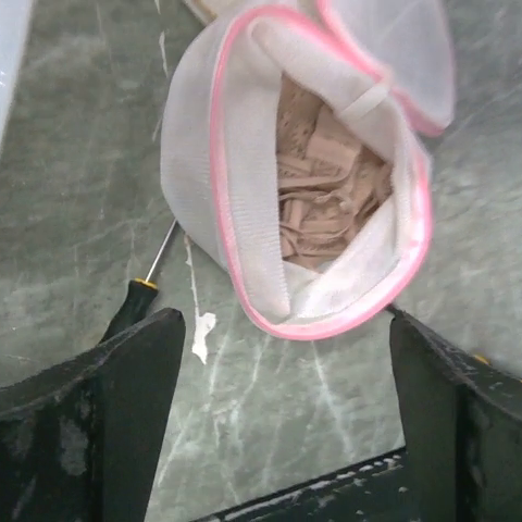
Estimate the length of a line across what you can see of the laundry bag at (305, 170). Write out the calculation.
Actual size ≈ 16.0 cm
Edge pixels: (161, 170), (430, 170)
Apparent size = 430 - 161 = 269 px
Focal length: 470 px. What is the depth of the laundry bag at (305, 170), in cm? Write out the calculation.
Depth = focal length · actual size / apparent size = 470 · 16.0 / 269 = 28.0 cm
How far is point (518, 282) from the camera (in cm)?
42.8
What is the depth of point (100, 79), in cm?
28.1
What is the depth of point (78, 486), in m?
0.084
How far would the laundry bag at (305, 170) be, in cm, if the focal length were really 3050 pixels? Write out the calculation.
Depth = focal length · actual size / apparent size = 3050 · 16.0 / 269 = 181.4 cm
